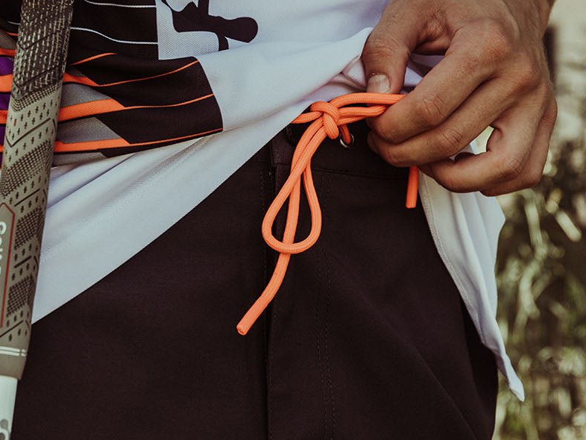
the drawstring knot near (302, 176) long side: 12.9 centimetres.
the golf club grip distance to camera: 66.4 centimetres.
